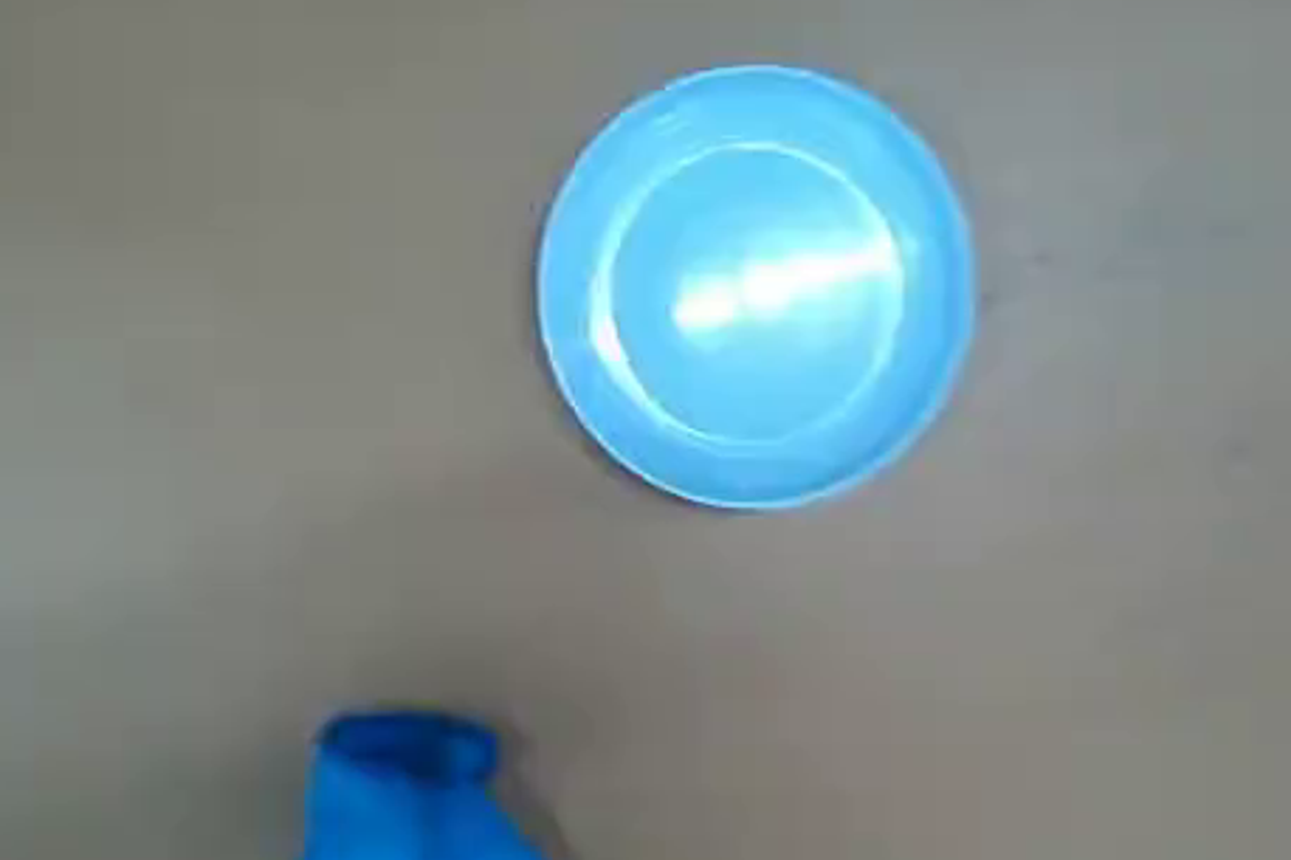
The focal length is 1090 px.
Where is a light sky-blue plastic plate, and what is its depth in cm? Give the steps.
Pixel: (756, 283)
Edges: (755, 66), (755, 508)
Size in the image = 508 - 66 = 442 px
Real size ≈ 19.9 cm
Depth = focal length × real size / size in the image = 1090 × 19.9 / 442 = 49.1 cm
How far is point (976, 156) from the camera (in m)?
0.514
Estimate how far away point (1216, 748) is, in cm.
56.6
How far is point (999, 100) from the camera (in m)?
0.510
